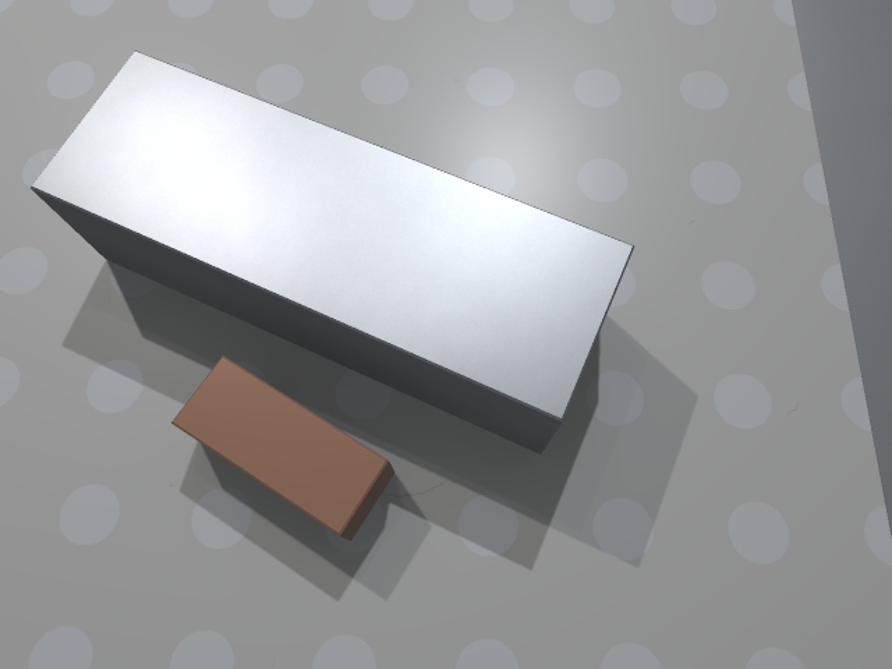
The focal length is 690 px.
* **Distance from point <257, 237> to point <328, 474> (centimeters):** 8.7 cm
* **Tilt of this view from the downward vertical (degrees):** 20 deg
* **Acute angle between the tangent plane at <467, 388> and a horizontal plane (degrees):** 89 deg
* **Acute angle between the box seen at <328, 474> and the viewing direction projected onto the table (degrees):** 57 deg
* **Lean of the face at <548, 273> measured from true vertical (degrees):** 90 deg
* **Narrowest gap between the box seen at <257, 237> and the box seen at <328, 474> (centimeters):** 2.1 cm
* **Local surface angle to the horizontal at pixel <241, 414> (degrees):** 0 deg
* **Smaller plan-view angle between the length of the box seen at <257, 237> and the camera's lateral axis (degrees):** 25 deg
